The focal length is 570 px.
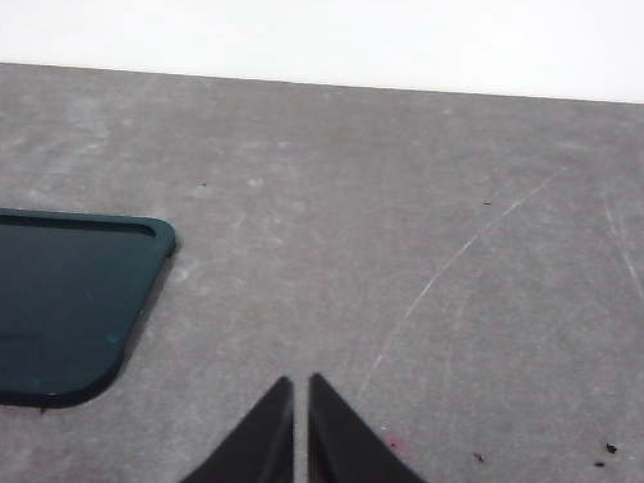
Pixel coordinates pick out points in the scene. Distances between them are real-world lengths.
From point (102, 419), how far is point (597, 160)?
0.491m

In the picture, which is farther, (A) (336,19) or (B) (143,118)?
(A) (336,19)

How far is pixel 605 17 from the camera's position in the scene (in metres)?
0.647

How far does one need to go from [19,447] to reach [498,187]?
0.396 metres

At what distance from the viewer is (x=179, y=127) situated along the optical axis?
554 millimetres

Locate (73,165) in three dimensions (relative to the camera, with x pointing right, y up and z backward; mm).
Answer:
(-204, 62, -467)

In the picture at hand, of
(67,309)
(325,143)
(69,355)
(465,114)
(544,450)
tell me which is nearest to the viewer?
(544,450)

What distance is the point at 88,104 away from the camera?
0.590m

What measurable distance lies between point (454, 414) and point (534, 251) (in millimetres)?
175

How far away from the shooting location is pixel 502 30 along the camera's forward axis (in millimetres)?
656

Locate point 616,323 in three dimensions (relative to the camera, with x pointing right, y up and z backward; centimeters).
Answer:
(17.0, -4.8, -34.1)

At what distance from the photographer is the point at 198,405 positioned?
0.264m

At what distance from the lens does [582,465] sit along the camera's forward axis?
25.4 centimetres

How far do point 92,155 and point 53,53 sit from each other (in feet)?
0.905

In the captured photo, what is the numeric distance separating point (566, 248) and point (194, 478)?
0.382 metres

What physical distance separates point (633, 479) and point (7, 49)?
74.3 centimetres

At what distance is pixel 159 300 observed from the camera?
12.90 inches

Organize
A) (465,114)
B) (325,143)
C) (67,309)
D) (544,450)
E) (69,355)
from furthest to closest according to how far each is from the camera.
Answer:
(465,114)
(325,143)
(67,309)
(69,355)
(544,450)

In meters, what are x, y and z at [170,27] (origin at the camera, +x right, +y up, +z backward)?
(-0.174, 0.245, -0.662)

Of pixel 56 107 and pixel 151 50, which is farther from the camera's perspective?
pixel 151 50

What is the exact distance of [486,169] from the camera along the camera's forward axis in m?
0.520

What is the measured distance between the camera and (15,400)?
0.834 feet

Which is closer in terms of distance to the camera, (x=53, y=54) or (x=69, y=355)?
(x=69, y=355)
